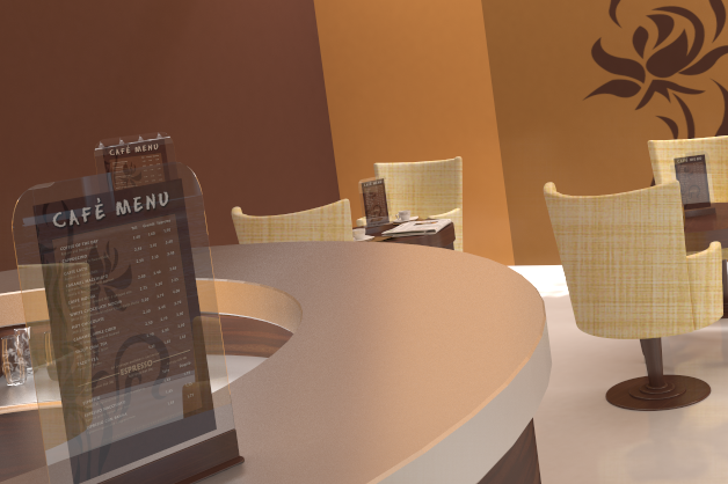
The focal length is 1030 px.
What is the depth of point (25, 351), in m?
3.163
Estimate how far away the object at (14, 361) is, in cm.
308.3
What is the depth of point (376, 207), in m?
6.235
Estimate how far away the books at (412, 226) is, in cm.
609.4
